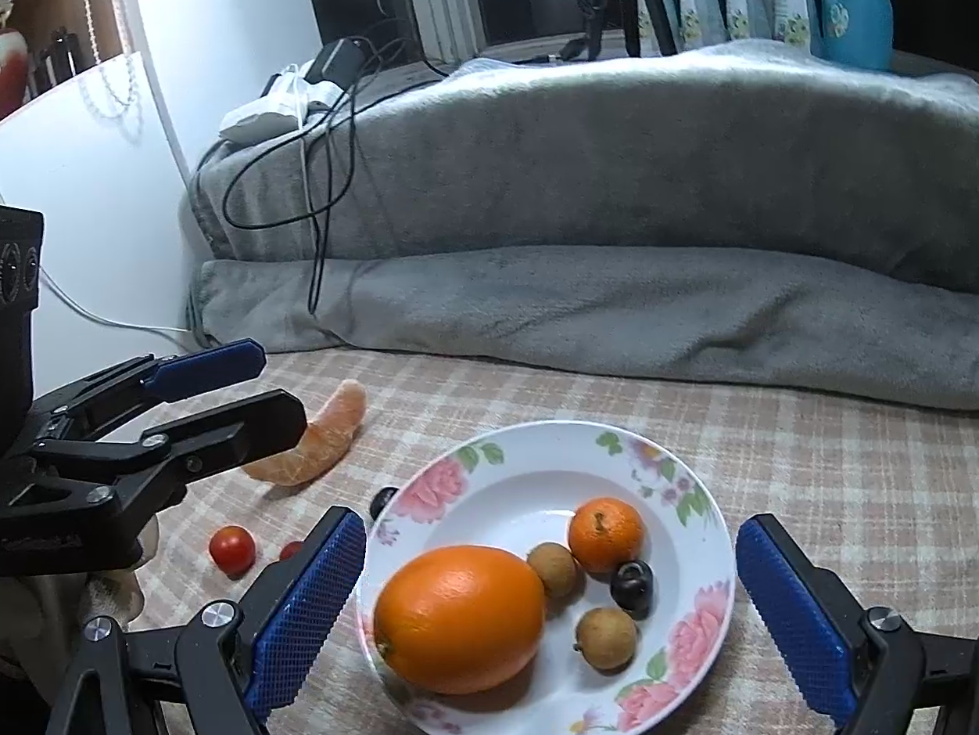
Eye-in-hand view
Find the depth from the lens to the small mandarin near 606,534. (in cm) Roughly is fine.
About 21 centimeters.
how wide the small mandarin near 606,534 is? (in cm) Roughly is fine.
About 4 centimeters.
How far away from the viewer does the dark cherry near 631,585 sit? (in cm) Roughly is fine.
About 20 centimeters.
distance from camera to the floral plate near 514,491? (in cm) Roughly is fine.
About 26 centimeters.
